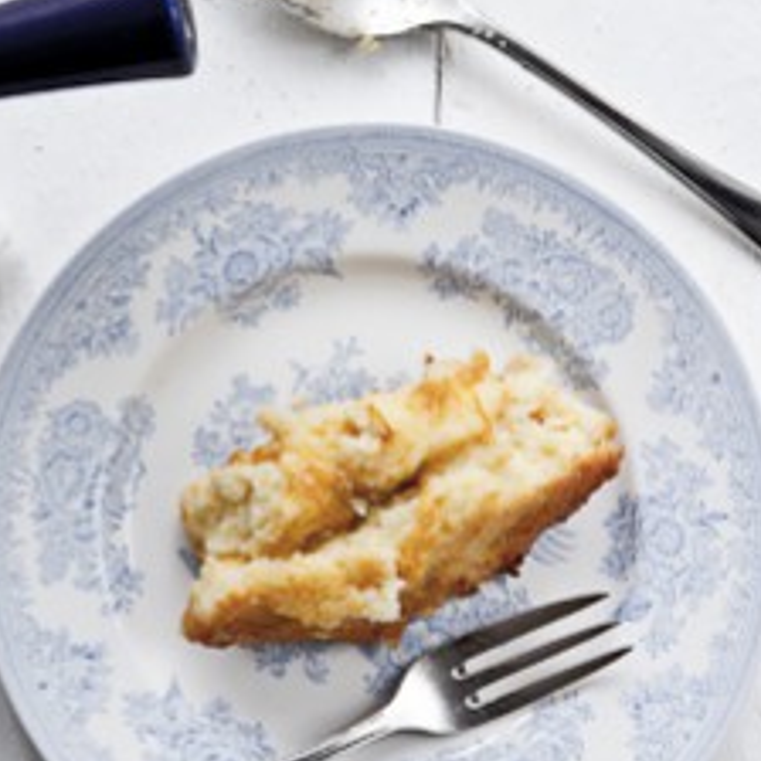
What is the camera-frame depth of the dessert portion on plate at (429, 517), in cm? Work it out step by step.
Edge pixels: (187, 594), (623, 447)
True size parallel to the image plane ≈ 10.3 cm
Apparent size = √((623 - 187)² + (594 - 447)²) = 460 px
Focal length ≈ 3890 px
Depth = focal length · true size / apparent size = 3890 · 10.3 / 460 = 87.1 cm
